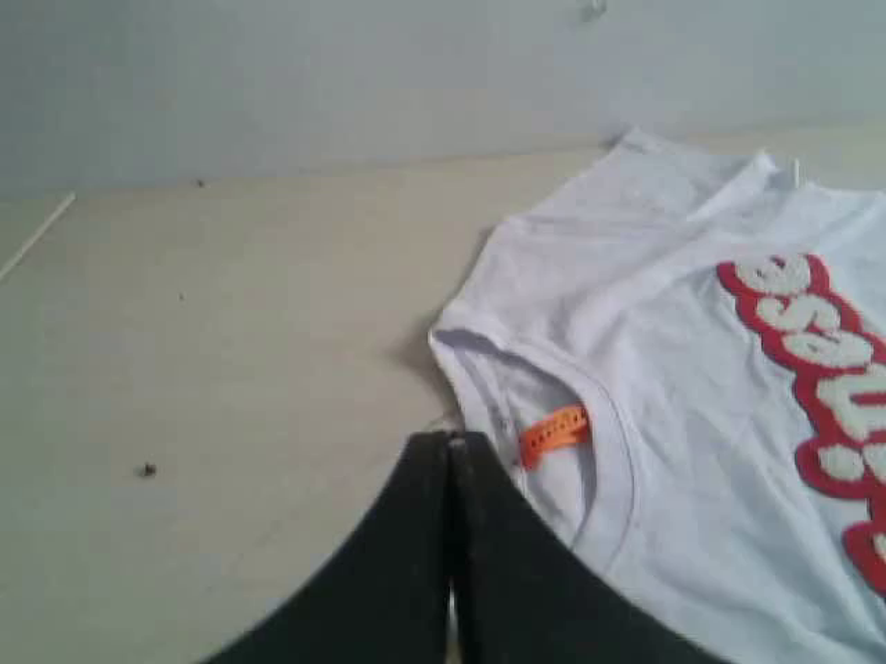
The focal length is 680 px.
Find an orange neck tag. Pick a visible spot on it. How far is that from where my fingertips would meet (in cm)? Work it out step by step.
Where the fingertips would meet: at (449, 483), depth ≈ 12.0 cm
Orange neck tag: at (554, 433), depth ≈ 35.3 cm
Forward = object depth - fingertip depth = 35.3 - 12.0 = 23.3 cm
Right of the fingertips ≈ 5.7 cm
Down from the fingertips ≈ 3.7 cm
Distance = √(forward² + right² + down²) = √(23.3² + 5.7² + 3.7²) = 24.3 cm
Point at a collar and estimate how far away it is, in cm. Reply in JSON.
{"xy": [613, 428], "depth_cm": 35.9}
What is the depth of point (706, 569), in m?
0.29
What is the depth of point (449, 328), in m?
0.43
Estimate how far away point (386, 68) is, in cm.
62.9
